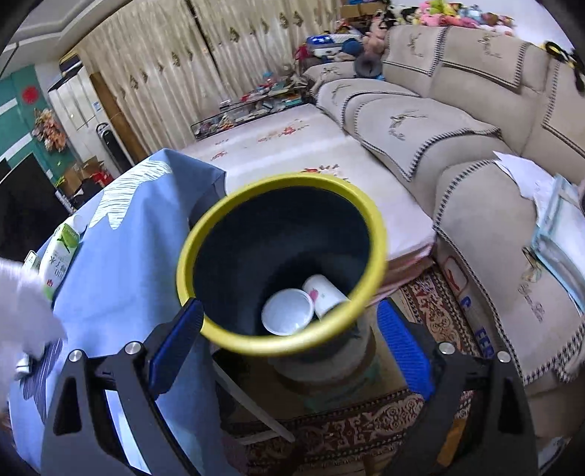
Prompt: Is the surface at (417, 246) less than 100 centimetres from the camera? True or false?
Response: true

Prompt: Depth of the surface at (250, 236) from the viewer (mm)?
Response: 353

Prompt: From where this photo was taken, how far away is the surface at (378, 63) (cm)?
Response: 141.7

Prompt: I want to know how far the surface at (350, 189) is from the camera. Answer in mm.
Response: 265

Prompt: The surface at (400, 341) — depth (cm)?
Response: 8.4

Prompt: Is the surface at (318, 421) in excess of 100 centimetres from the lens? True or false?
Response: false

